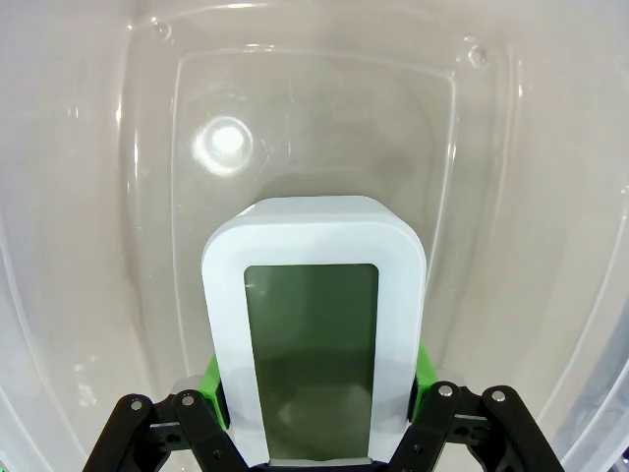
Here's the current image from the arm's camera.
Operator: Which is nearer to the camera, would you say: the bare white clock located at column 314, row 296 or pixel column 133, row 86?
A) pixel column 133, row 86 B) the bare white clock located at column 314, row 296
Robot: B
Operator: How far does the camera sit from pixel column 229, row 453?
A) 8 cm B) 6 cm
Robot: A
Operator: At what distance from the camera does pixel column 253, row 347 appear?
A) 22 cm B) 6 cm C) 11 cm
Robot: C
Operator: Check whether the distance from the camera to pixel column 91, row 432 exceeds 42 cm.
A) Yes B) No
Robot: B
